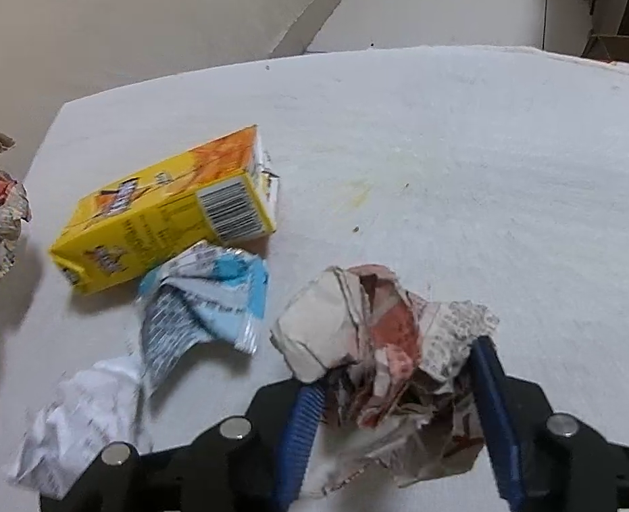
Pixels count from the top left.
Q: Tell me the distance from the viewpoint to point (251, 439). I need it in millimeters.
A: 77 mm
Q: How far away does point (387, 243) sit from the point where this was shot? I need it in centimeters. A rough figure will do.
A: 21 cm
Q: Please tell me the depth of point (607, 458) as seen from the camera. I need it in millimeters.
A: 56 mm
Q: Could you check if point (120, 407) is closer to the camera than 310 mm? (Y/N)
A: Y
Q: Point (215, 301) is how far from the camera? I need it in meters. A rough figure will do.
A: 0.19 m
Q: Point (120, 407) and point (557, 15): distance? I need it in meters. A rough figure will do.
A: 1.22 m
